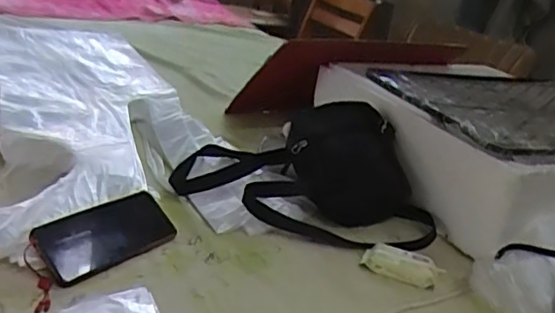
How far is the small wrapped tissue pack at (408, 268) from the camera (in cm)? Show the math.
Edges: (364, 251), (437, 276)
True size ≈ 9.8 cm
Size in the image = sqrt((437 - 364)^2 + (276 - 251)^2) = 77 px
Focal length ≈ 570 px
Distance from the camera = focal length * true size / size in the image = 570 * 9.8 / 77 = 72.5 cm
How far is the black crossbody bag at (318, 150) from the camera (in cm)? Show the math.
Edges: (168, 179), (411, 187)
True size ≈ 35.3 cm
Size in the image = sqrt((411 - 168)^2 + (187 - 179)^2) = 243 px
Distance from the camera = focal length * true size / size in the image = 570 * 35.3 / 243 = 82.8 cm
